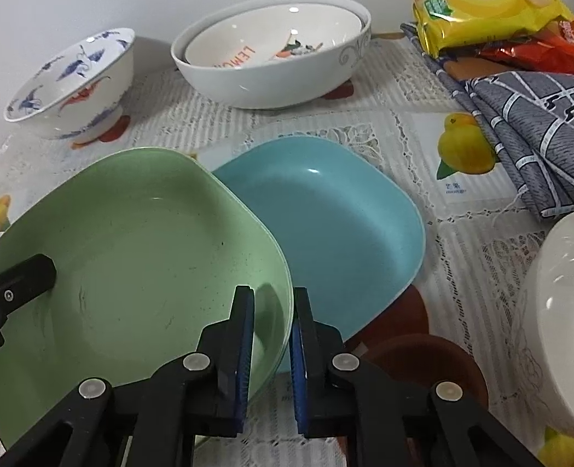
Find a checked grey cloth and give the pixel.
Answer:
[570, 129]

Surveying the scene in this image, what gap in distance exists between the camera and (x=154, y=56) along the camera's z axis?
38.4 cm

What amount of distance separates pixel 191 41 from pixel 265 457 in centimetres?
36.9

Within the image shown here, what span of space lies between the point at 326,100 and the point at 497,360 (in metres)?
0.26

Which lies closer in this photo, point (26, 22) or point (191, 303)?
point (191, 303)

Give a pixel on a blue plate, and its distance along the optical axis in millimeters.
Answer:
[334, 222], 212 millimeters

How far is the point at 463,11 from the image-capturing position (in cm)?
25.7

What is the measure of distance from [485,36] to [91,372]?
422mm

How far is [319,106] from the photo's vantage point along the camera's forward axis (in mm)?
294

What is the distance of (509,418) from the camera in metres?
0.13

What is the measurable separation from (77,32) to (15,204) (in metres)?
0.25

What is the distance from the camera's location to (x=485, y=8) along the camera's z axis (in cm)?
24.4

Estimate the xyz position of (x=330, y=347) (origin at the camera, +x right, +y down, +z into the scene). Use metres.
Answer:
(0.012, 0.032, 0.089)

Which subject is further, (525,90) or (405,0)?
(405,0)

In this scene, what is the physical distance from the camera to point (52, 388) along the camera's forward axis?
119 mm

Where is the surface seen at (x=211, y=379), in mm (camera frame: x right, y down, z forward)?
(-18, 36, 76)

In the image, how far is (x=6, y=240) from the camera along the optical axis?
13.2 centimetres

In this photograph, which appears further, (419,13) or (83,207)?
(419,13)

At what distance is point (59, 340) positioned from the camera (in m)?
0.13
